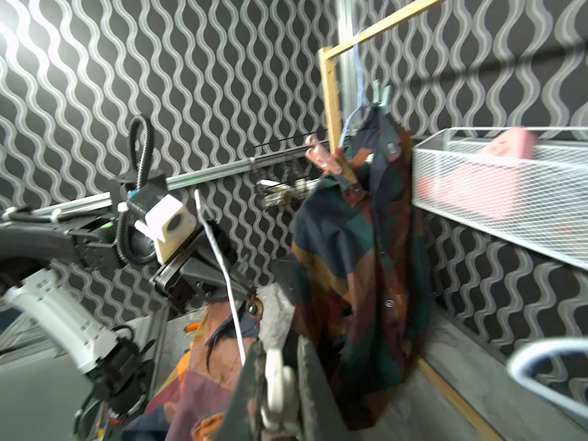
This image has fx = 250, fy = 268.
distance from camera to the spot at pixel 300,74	73.2 cm
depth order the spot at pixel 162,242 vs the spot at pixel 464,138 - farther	the spot at pixel 464,138
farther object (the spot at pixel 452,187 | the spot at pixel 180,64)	the spot at pixel 180,64
